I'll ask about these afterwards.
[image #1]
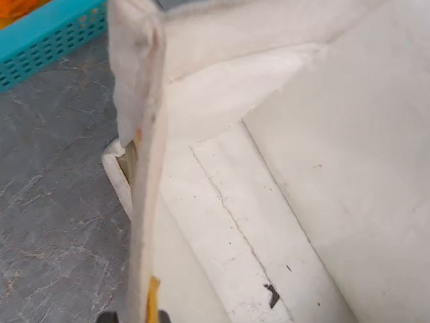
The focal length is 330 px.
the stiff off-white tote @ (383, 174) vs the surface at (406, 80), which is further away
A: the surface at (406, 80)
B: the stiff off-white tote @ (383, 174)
B
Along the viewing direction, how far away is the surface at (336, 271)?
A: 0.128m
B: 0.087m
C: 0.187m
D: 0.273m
D
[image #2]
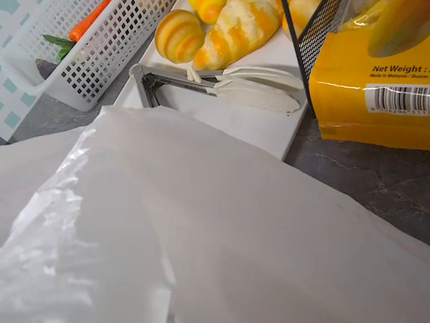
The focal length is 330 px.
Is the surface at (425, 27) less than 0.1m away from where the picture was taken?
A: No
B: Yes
A
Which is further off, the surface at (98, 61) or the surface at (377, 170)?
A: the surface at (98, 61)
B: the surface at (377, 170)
A
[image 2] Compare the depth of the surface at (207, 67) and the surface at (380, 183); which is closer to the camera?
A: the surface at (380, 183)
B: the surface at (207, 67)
A
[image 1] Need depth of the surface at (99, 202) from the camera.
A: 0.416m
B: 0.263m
B
